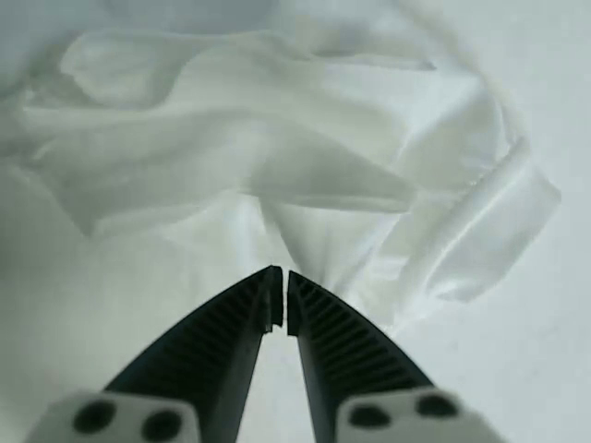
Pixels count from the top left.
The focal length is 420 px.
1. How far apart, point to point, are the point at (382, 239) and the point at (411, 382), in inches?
3.7 inches.
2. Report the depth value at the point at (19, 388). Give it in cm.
22.1 centimetres.
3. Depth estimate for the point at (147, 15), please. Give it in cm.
14.4 centimetres.
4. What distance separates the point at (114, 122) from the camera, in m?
0.161 metres.
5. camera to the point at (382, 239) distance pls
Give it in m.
0.174 metres.
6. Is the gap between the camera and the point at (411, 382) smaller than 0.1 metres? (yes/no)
Yes.
